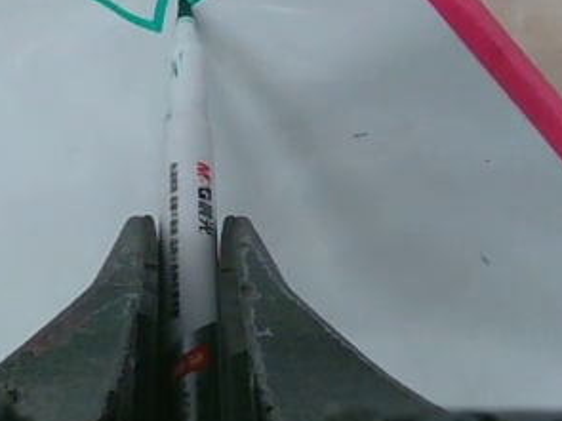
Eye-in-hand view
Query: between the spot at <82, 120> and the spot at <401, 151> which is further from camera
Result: The spot at <82, 120>
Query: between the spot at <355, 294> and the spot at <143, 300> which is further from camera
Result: The spot at <355, 294>
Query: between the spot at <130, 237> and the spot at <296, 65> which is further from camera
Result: The spot at <296, 65>
